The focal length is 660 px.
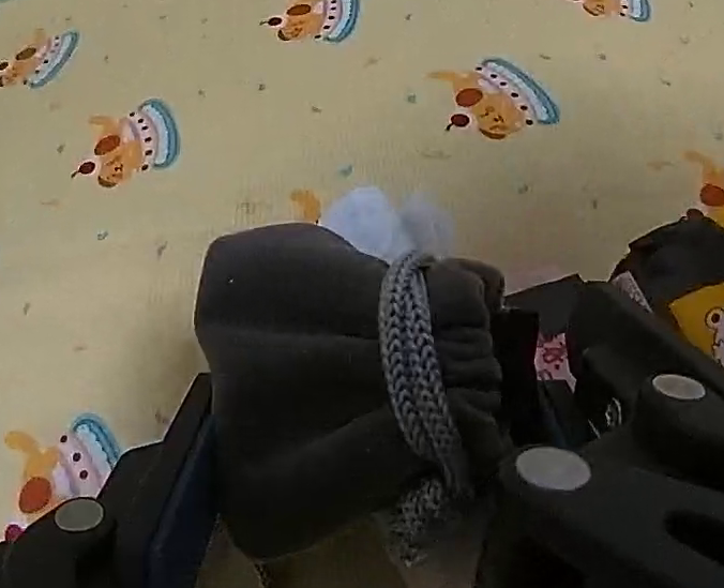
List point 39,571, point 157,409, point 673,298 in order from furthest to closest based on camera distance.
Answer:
point 157,409 → point 673,298 → point 39,571

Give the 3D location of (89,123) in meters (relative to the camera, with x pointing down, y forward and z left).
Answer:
(-0.057, 0.209, 0.095)

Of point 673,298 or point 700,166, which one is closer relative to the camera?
point 673,298

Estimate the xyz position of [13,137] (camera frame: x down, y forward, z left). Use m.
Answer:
(-0.053, 0.208, 0.126)

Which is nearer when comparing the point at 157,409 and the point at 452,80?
the point at 157,409

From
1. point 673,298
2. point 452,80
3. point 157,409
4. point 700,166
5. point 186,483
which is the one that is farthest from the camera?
point 452,80

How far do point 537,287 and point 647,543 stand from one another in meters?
0.102

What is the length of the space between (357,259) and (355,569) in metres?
0.062

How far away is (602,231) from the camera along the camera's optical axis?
0.165 m

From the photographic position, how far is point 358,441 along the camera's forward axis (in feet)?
0.315

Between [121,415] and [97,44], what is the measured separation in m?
0.165

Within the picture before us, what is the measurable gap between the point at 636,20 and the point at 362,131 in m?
0.121

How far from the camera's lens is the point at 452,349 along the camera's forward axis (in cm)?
9.8

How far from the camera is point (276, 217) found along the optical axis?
176mm

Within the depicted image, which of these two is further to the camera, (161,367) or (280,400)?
(161,367)

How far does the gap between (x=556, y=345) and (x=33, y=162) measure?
17.3 cm

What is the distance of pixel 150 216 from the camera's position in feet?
0.592

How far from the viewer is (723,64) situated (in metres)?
0.202

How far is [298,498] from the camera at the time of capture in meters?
0.097

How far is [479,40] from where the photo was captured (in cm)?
21.7

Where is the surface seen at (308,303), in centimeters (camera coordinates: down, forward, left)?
(0.2, 10.6, 0.8)

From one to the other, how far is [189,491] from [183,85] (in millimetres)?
166

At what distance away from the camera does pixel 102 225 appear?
0.591ft
